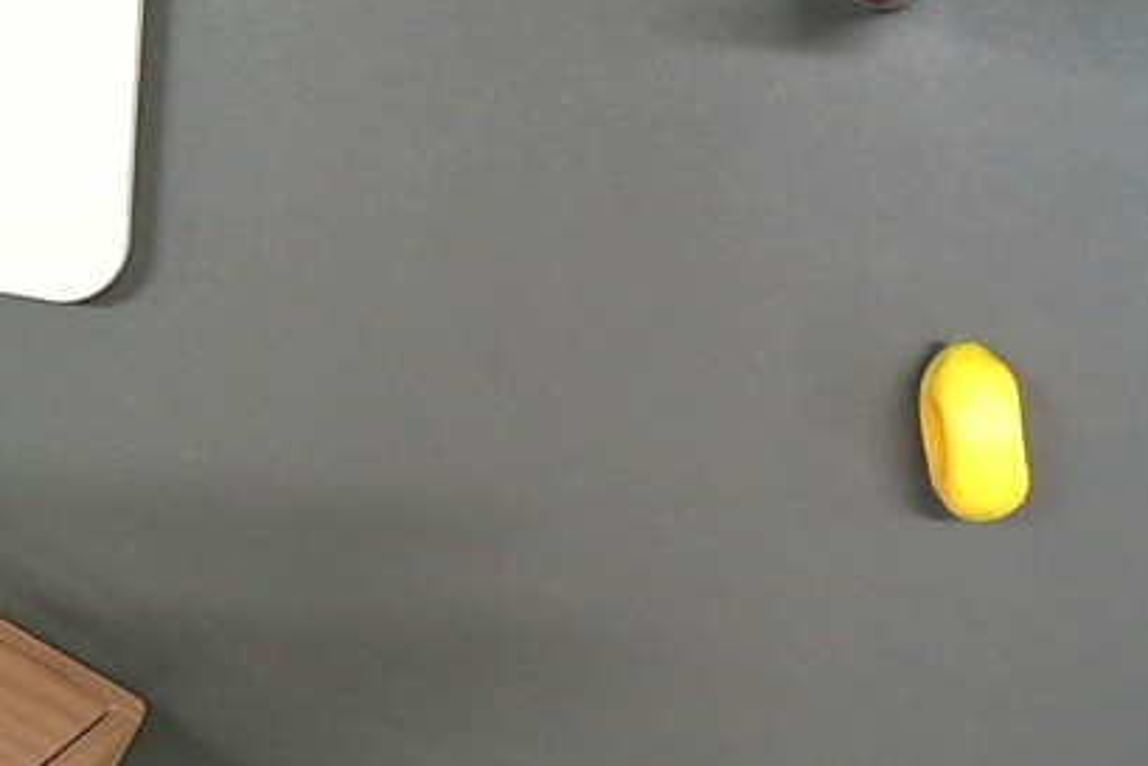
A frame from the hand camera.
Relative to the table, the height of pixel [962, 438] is 0.04 meters.
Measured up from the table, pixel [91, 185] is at 0.00 meters.
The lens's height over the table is 0.53 meters.
